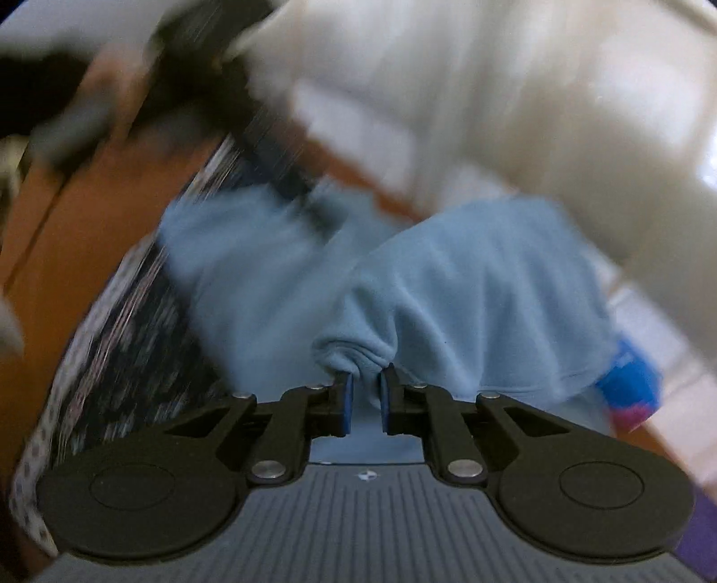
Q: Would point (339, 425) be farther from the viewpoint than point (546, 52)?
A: No.
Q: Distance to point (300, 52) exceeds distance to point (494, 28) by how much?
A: Depth-wise, point (300, 52) exceeds point (494, 28) by 287mm.
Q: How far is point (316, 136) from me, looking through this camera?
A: The camera sees point (316, 136) at a depth of 653mm.
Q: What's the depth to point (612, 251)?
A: Along the camera's viewing axis, point (612, 251) is 326mm out.
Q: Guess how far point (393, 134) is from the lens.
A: From where the picture was taken, point (393, 134) is about 514mm away.
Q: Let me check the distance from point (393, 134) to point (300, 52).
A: Measured point to point, point (393, 134) and point (300, 52) are 363mm apart.
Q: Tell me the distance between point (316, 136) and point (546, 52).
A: A straight line from point (316, 136) to point (546, 52) would be 498mm long.
